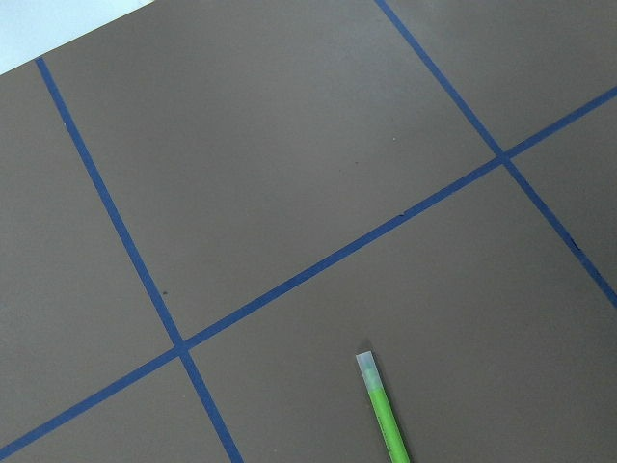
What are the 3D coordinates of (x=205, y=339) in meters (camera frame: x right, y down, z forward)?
(-0.104, 0.107, 0.452)

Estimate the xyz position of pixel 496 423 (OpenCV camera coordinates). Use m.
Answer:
(0.180, 0.182, 0.428)

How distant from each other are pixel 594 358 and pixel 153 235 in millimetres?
469

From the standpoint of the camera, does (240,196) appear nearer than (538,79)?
Yes

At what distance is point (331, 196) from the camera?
0.493m

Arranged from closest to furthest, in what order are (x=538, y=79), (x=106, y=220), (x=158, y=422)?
(x=158, y=422), (x=106, y=220), (x=538, y=79)

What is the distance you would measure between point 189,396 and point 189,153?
0.261m

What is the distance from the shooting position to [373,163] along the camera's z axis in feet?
1.649

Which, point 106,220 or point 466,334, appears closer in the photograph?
point 466,334

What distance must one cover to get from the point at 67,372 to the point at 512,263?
1.530 ft

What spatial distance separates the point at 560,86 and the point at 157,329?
1.743 feet

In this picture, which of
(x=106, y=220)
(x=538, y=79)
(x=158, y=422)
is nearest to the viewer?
(x=158, y=422)

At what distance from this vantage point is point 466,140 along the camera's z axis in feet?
1.670

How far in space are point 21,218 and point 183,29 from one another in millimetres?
293

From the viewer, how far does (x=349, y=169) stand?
0.501 m

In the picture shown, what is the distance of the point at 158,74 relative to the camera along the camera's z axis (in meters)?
0.537

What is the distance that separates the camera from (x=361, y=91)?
0.528 meters

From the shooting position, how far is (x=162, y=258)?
47.6 centimetres

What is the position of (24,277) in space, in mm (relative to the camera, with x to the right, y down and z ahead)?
(-300, 46, 472)

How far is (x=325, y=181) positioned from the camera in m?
0.497

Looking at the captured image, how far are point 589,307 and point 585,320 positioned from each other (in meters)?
0.015

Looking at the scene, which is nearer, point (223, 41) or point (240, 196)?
point (240, 196)

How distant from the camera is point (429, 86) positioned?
1.735ft
